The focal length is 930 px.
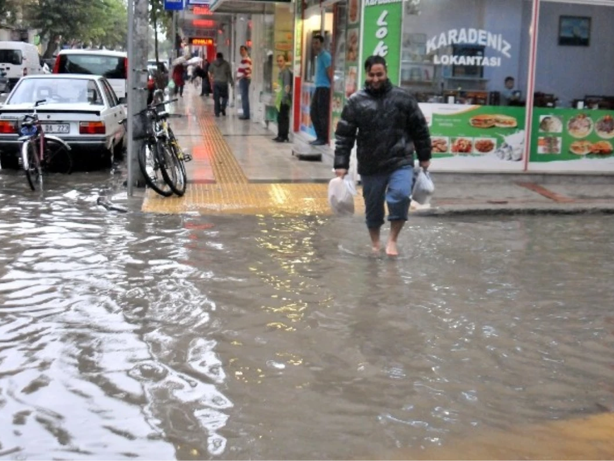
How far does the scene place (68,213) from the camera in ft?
34.3

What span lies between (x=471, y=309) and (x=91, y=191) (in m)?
7.10

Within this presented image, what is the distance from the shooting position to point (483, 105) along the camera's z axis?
12.8 meters

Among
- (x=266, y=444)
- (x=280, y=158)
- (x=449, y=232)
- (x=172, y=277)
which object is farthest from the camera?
(x=280, y=158)

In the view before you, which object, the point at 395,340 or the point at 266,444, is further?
the point at 395,340

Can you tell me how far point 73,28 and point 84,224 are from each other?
5918 cm

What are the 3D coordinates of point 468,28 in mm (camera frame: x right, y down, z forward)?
(2212, -2755, 12618)

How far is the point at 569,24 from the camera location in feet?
42.5

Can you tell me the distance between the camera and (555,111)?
13.0 m

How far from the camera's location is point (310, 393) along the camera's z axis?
4.93m

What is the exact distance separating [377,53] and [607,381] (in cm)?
777

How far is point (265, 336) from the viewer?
591 centimetres

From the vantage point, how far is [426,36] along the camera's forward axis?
12.5 meters

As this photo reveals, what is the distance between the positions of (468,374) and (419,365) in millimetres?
302

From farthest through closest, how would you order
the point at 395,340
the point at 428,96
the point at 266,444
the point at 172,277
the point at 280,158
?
the point at 280,158 > the point at 428,96 > the point at 172,277 > the point at 395,340 > the point at 266,444

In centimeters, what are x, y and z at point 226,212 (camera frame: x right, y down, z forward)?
(-91, -20, 1049)

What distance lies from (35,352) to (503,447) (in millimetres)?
2858

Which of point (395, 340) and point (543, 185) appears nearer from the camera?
point (395, 340)

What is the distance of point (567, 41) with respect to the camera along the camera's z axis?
1303cm

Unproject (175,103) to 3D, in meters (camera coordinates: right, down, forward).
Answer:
(-4.56, -4.39, 32.10)

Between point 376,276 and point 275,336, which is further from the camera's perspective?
point 376,276

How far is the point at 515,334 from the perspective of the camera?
6036 millimetres

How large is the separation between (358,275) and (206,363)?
2.47m
